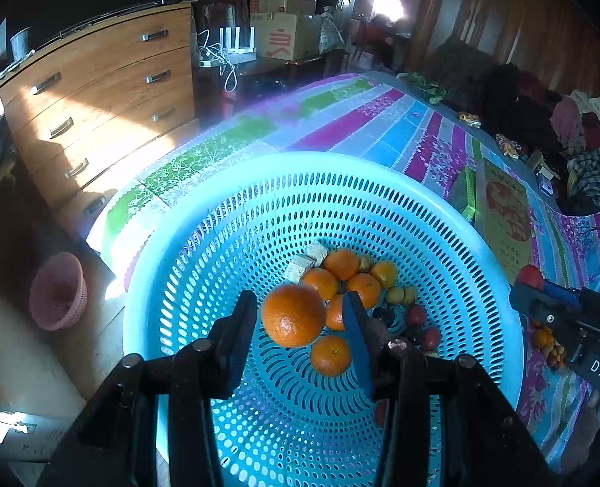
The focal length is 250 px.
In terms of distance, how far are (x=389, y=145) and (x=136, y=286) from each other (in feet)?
1.865

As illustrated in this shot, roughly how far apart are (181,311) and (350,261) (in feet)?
0.607

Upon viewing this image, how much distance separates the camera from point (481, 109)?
1.166 metres

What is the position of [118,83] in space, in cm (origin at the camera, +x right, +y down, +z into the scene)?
(-63.3, -56.2, 53.3)

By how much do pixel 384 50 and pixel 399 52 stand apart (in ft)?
1.126

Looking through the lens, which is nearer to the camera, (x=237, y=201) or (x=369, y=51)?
(x=237, y=201)

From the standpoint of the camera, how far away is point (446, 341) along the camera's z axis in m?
0.241

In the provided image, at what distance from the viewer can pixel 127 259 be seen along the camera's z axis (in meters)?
0.259

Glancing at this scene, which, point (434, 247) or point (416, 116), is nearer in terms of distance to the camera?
point (434, 247)

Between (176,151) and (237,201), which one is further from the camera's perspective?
(176,151)

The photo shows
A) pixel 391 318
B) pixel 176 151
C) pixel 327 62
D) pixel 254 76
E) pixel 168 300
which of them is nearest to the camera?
pixel 168 300

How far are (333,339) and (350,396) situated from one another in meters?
0.068

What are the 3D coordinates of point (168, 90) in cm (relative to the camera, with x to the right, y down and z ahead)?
(-53.5, -62.4, 74.6)

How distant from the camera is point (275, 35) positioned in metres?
1.046

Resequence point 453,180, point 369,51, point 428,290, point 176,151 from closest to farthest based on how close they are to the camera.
point 428,290, point 176,151, point 453,180, point 369,51

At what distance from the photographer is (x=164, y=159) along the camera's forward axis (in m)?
0.357

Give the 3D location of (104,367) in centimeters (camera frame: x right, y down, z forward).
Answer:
(-65.4, 42.3, 54.2)

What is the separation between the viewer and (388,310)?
257 mm

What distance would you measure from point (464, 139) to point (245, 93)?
1.034 meters

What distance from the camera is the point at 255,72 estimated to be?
1009 mm

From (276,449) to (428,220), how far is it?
11.55 inches

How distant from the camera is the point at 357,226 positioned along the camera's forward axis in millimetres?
305

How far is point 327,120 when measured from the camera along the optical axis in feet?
1.742
